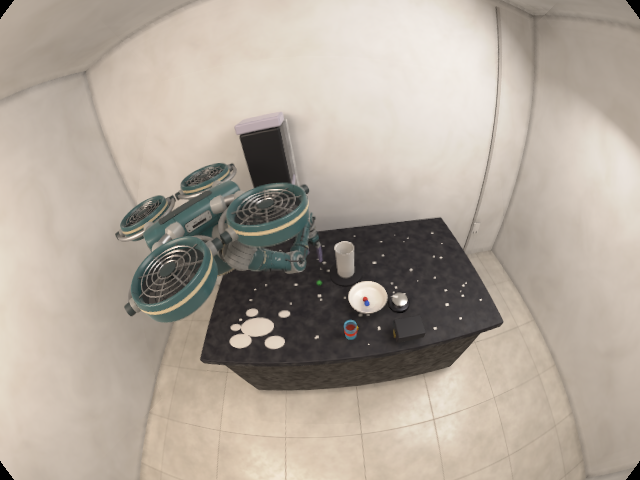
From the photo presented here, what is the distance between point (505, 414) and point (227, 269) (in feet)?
6.594

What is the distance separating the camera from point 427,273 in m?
1.216

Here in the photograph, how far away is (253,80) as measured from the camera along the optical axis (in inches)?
45.12

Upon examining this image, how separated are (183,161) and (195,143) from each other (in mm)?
180

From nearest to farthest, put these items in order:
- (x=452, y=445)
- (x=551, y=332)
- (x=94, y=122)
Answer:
(x=452, y=445) < (x=94, y=122) < (x=551, y=332)

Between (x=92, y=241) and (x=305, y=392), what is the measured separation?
1896mm

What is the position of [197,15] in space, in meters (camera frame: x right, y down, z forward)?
(-0.737, -1.351, 0.801)

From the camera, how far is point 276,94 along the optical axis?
1218mm

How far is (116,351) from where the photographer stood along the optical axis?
1.150 m

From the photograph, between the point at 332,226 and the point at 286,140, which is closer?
the point at 286,140

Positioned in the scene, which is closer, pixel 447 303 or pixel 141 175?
pixel 447 303

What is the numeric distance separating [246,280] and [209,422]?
1.184 meters

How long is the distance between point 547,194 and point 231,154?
245.7 cm

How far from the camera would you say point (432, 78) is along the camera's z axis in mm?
1136

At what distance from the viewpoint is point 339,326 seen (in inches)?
41.54

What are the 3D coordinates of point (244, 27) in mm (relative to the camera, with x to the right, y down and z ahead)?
(-439, -1235, 913)

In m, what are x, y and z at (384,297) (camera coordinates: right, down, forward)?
(0.319, 0.284, 1.105)

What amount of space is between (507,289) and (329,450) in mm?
2088

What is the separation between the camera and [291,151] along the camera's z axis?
142.4cm

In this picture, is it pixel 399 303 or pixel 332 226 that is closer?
pixel 399 303

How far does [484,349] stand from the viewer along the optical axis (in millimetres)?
1398

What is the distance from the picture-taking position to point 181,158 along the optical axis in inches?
56.16

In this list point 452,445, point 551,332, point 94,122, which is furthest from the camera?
point 551,332
